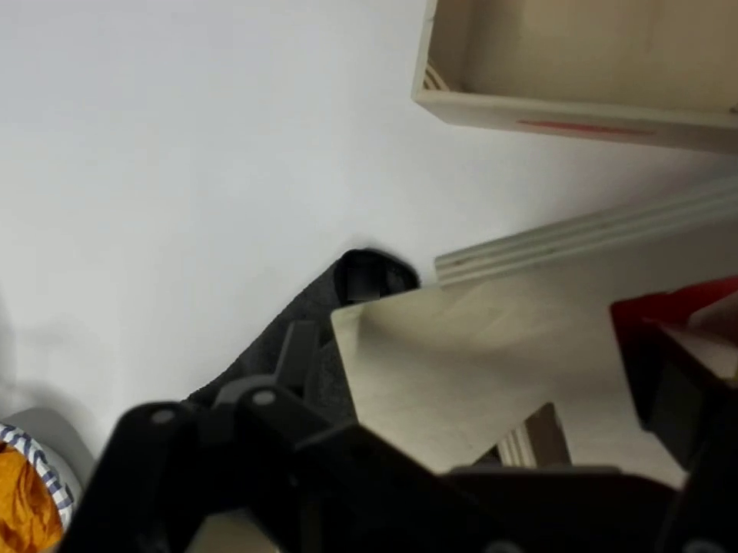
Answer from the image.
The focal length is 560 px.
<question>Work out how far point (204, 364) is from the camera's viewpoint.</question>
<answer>About 14.4 inches.</answer>
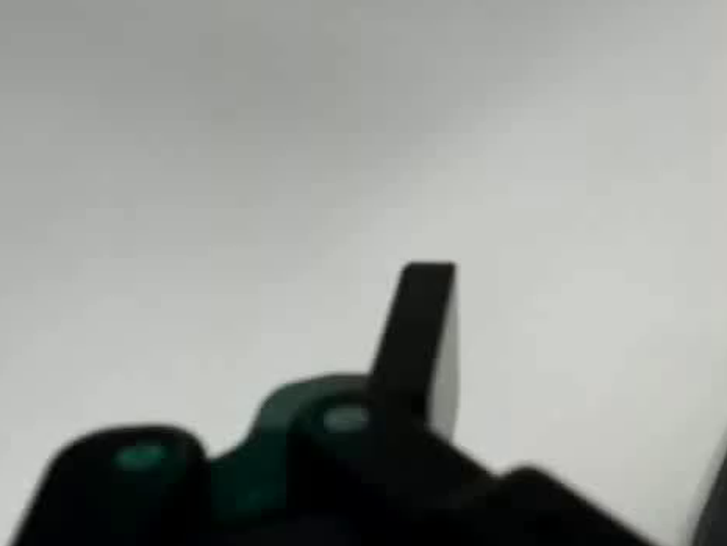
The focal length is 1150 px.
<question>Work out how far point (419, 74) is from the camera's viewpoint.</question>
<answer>About 21.1 inches.</answer>
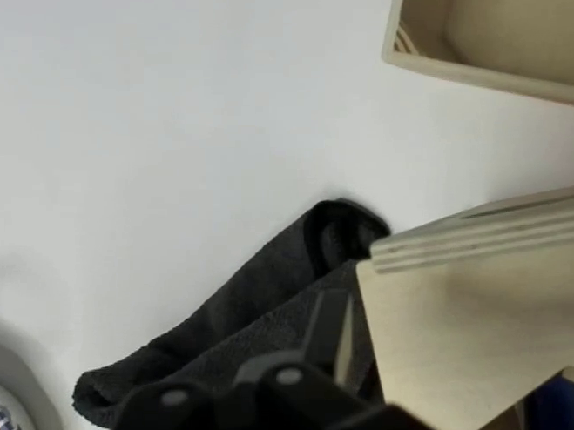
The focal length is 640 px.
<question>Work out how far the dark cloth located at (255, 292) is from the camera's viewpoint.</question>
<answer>About 13.9 inches.</answer>
